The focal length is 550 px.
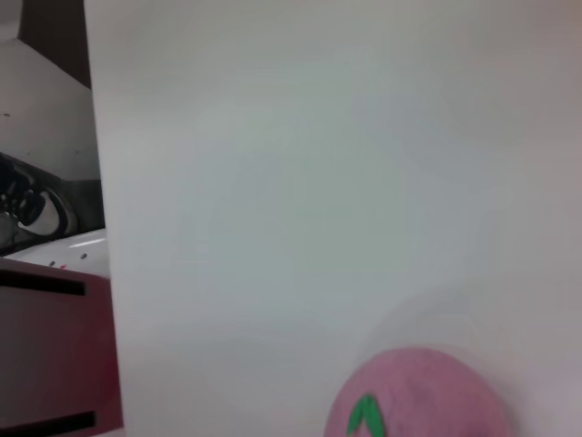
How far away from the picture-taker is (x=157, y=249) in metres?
0.263

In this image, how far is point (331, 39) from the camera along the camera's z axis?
259mm

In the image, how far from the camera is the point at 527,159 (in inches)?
8.85

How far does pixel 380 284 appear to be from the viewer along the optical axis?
231mm

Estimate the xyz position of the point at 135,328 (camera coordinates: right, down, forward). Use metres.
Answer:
(-0.076, 0.051, 0.258)

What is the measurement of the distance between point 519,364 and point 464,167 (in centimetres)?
8.1

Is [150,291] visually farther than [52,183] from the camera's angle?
No

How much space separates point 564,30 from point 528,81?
2.6 cm

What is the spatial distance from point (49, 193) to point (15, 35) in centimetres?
48.1

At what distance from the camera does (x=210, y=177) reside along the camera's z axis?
26.3cm

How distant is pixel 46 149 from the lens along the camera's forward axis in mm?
892

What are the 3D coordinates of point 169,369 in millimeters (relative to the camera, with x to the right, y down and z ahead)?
(-57, 67, 249)

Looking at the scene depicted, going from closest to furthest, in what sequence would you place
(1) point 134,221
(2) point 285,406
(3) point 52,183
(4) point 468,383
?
(4) point 468,383 → (2) point 285,406 → (1) point 134,221 → (3) point 52,183

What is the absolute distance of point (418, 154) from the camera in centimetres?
23.7

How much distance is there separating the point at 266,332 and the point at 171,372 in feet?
0.158

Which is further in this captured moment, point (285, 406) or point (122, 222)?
point (122, 222)

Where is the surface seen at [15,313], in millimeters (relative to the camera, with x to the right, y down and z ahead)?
(-281, 93, 553)

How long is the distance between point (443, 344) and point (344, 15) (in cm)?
15.5

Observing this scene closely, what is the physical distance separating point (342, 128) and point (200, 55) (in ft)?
0.280

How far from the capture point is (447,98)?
0.783 ft

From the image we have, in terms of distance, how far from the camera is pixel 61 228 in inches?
40.84

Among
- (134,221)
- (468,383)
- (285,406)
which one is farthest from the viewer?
(134,221)
